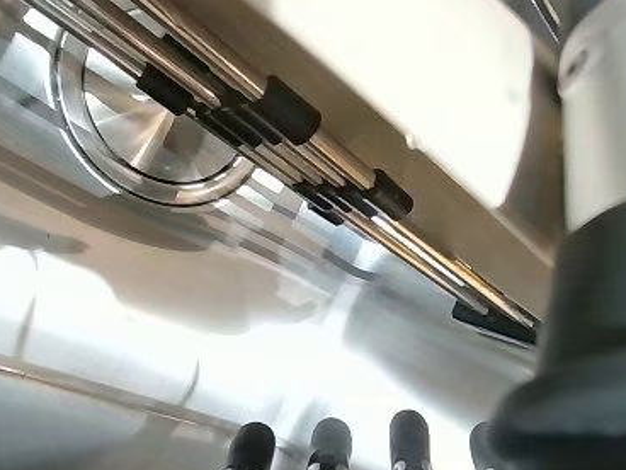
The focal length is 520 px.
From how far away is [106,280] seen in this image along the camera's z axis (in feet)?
1.126

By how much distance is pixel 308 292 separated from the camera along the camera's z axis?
0.399 meters

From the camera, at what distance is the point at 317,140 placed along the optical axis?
168 mm

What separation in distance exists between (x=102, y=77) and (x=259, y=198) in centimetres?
11.8

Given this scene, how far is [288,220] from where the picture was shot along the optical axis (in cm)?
39.6

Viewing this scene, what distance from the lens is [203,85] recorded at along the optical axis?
17.8cm

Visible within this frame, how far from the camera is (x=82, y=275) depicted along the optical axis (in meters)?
0.337

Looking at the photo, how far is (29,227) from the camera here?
0.326 m

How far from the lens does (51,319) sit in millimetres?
330

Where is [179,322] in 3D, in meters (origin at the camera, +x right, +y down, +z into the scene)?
(-0.091, 0.061, 0.362)

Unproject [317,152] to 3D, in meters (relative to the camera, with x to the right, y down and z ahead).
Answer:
(0.002, -0.026, 0.175)

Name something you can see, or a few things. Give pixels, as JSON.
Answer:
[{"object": "plate", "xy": [373, 17]}]

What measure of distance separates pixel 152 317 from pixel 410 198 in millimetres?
229
